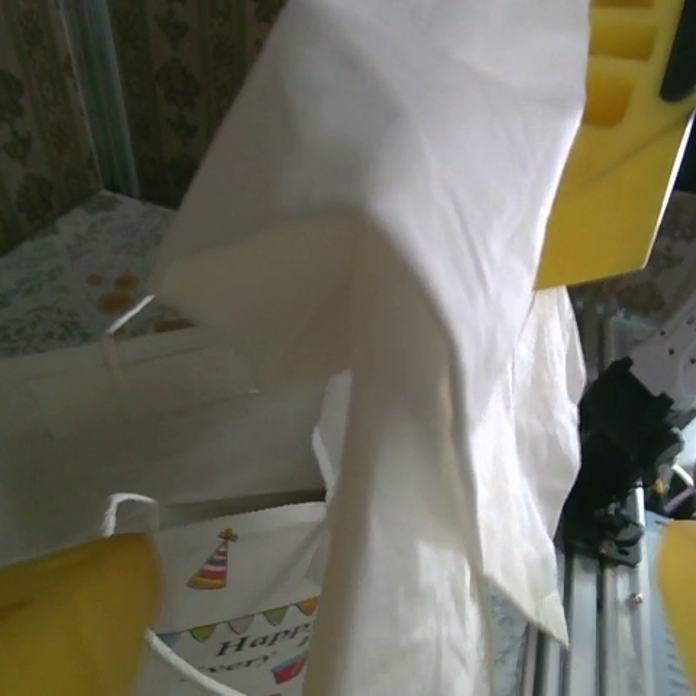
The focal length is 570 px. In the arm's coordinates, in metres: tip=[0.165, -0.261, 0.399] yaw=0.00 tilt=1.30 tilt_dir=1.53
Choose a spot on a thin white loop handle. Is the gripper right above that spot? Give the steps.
Thin white loop handle: at (184, 670)
Spot straight below the gripper: (405, 555)
Gap right in the image ≈ -0.074 m
Gap up in the image ≈ 0.048 m (measured parallel to the ground, though from here the point appears below the landing spot)
Image right, in the arm's axes = (cos(yaw), sin(yaw)) = (cos(0.00), sin(0.00)) = (1.000, 0.000)
Image up, in the arm's axes = (-sin(yaw), cos(yaw)) = (0.000, 1.000)
Move = gap right × image right + gap up × image up = -0.074 × (1.000, 0.000) + 0.048 × (0.000, 1.000) = (-0.074, 0.048) m
Goal = tip + move = (0.165, -0.261) + (-0.074, 0.048) = (0.091, -0.213) m
Length of the move = √((-0.074)² + 0.048²) = 0.088 m
Lined up (within 0.02 m)? 0.088 ≥ 0.02, so no
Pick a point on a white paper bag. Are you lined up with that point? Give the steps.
White paper bag: at (52, 431)
Spot straight below the gripper: (405, 555)
Gap right in the image ≈ -0.159 m
Gap up in the image ≈ 0.140 m
Image right, in the arm's axes = (cos(yaw), sin(yaw)) = (cos(0.00), sin(0.00)) = (1.000, 0.000)
Image up, in the arm's axes = (-sin(yaw), cos(yaw)) = (0.000, 1.000)
Move = gap right × image right + gap up × image up = -0.159 × (1.000, 0.000) + 0.140 × (0.000, 1.000) = (-0.159, 0.140) m
Goal = tip + move = (0.165, -0.261) + (-0.159, 0.140) = (0.006, -0.121) m
Length of the move = √((-0.159)² + 0.140²) = 0.212 m
Lined up (within 0.02 m)? 0.212 ≥ 0.02, so no
